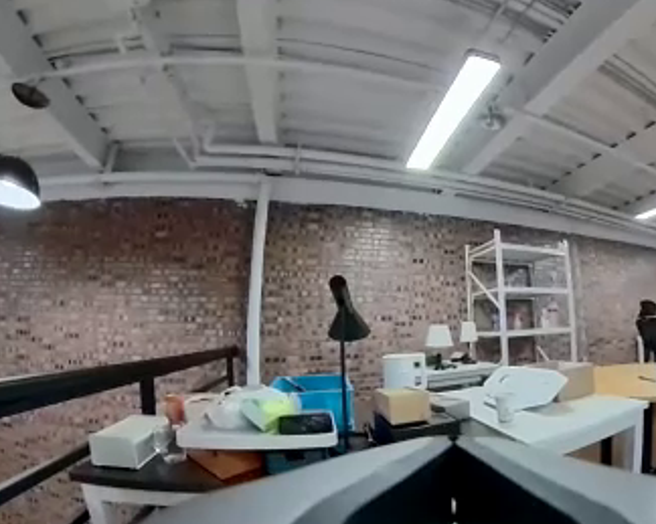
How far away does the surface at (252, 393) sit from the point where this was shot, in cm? 81.3 centimeters, roughly.
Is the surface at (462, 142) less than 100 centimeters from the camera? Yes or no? no
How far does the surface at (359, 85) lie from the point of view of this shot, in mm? Approximately 2283 millimeters.
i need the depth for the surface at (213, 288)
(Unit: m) I'd say 2.933 meters.
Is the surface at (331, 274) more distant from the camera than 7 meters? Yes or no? no
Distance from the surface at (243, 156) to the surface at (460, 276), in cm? Roughly 239.4 centimeters.
